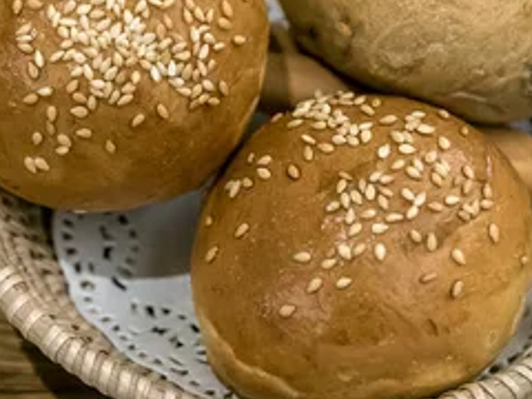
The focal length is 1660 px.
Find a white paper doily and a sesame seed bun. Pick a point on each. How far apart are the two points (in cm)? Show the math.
White paper doily: pixel (165, 236), depth ≈ 44.2 cm
Sesame seed bun: pixel (360, 258), depth ≈ 37.3 cm
Gap across the image ≈ 4.4 cm
Depth gap = 44.2 - 37.3 = 6.9 cm
Distance = sqrt(gap across the image^2 + depth gap^2) = sqrt(4.4^2 + 6.9^2) = 8.2 cm
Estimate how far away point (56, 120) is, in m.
0.386
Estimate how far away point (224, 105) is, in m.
0.395
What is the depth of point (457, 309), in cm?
37.1
